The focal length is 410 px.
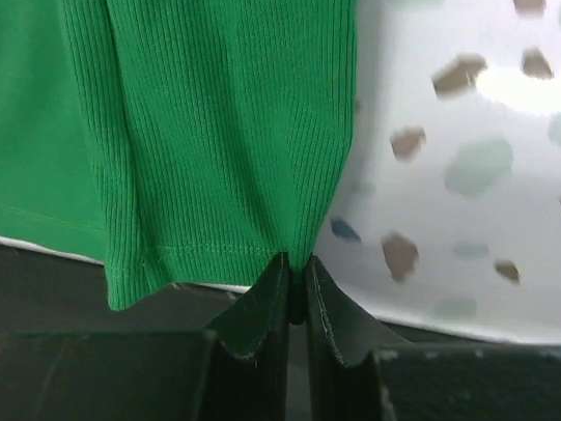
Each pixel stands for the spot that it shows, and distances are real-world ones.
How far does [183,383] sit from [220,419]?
16mm

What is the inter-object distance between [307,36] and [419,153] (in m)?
0.047

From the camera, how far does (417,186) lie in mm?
126

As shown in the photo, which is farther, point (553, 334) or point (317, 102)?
point (553, 334)

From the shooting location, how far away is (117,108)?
0.130 m

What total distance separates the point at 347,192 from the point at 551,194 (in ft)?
0.199

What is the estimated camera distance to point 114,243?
14.2 cm

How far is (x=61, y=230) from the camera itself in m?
0.171

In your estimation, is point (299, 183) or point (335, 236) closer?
point (299, 183)

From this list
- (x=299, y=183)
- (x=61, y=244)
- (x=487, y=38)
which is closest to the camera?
(x=487, y=38)

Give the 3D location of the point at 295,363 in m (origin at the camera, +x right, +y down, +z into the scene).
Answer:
(0.007, 0.068, 0.180)

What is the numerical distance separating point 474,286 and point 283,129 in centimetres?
8.6

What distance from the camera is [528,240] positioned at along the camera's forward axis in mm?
124

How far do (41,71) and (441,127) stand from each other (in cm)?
12.8

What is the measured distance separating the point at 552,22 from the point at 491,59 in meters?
0.015

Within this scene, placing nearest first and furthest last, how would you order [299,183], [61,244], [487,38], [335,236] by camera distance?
[487,38] < [299,183] < [335,236] < [61,244]

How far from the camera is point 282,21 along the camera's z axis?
0.363 feet

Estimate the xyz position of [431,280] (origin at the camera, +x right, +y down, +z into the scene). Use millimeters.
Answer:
(54, 25, 142)

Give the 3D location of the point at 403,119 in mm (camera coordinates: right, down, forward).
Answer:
(36, -26, 117)

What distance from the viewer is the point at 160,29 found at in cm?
11.7

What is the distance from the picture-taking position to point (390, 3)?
104 millimetres

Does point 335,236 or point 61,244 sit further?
point 61,244

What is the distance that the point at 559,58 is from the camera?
0.323ft
